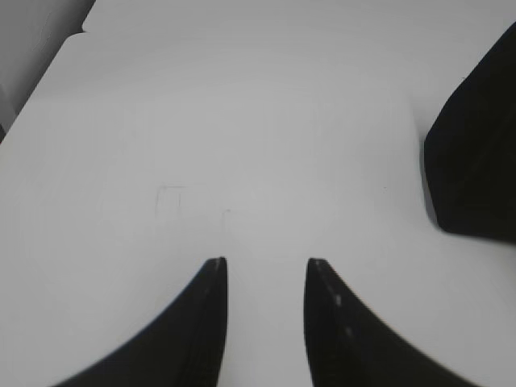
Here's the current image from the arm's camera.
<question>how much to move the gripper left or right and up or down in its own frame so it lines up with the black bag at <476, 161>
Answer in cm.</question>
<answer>right 16.4, down 2.1</answer>
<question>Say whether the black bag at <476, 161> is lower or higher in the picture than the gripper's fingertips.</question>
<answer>higher</answer>
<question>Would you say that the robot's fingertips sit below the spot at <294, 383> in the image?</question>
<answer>no</answer>
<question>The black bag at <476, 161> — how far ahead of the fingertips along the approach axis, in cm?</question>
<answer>19.5</answer>
